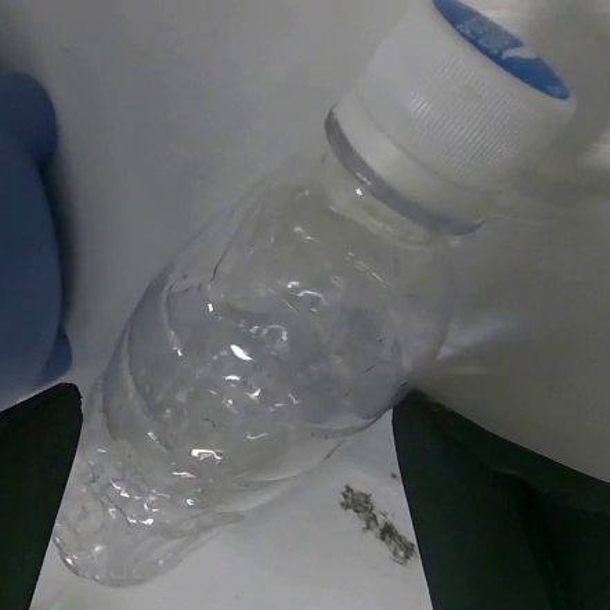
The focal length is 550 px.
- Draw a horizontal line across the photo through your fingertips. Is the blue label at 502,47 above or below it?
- The blue label at 502,47 appears above the fingertips in the photo.
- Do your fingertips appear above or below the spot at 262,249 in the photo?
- The fingertips appear below the spot at 262,249 in the photo.
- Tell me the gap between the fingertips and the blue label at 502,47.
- I estimate 101 millimeters.
